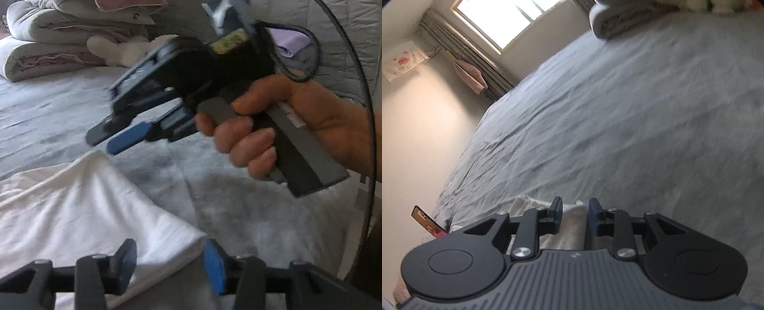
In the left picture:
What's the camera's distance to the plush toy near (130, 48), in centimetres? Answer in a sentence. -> The plush toy near (130, 48) lies at roughly 80.6 cm from the camera.
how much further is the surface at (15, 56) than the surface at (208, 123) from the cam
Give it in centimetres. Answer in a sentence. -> Seen from the camera, the surface at (15, 56) lies further off than the surface at (208, 123) by about 46.3 cm.
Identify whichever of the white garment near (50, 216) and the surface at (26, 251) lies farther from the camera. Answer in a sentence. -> From the camera's viewpoint, the farther of the white garment near (50, 216) and the surface at (26, 251) is the white garment near (50, 216).
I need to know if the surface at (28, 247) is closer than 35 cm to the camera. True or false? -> true
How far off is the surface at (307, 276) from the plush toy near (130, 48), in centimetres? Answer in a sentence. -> The surface at (307, 276) lies at a distance from the plush toy near (130, 48) of about 86.2 cm.
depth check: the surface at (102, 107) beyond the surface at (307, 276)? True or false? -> true
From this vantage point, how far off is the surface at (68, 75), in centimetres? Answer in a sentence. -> The distance between the lens and the surface at (68, 75) is 70.6 cm.
